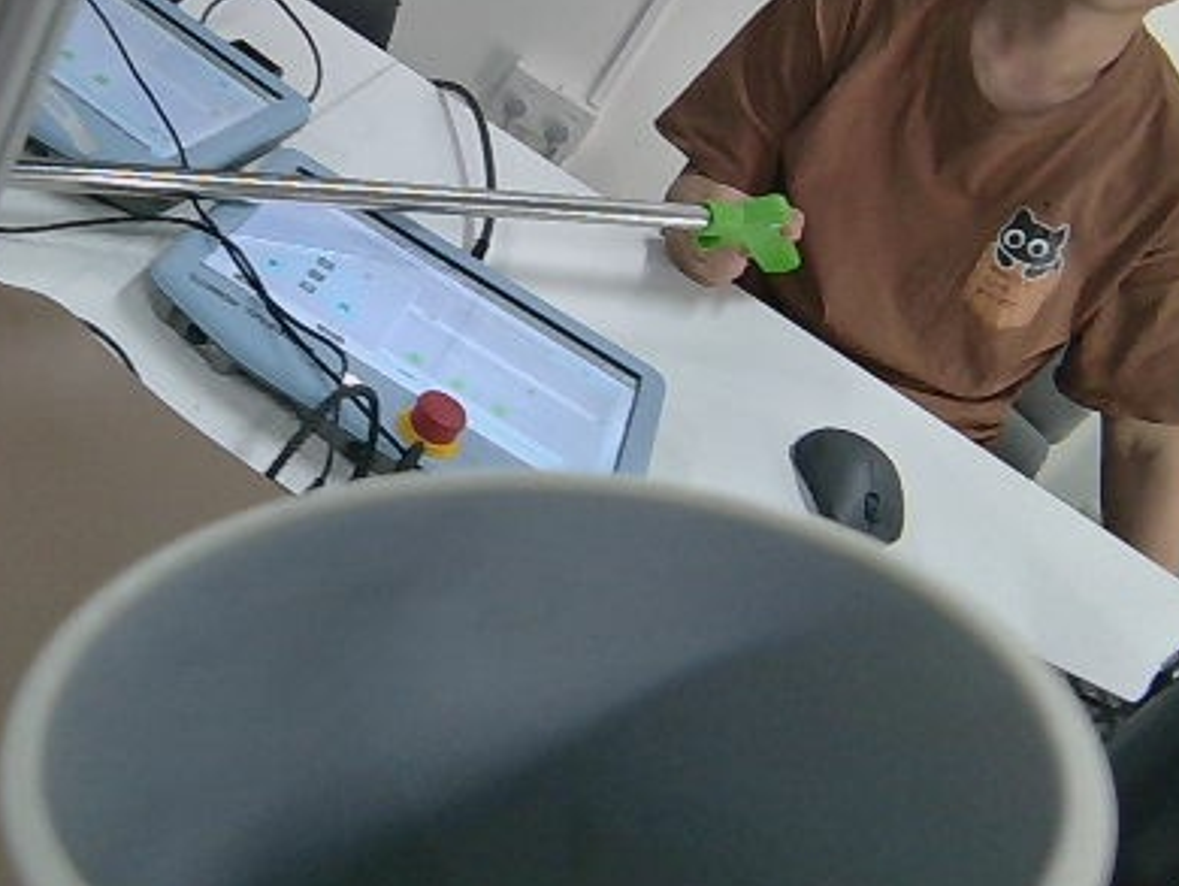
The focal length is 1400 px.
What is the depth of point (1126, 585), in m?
1.085
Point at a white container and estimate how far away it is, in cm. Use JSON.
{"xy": [485, 733], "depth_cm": 16.1}
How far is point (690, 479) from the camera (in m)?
0.902
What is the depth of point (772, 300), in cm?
141.5
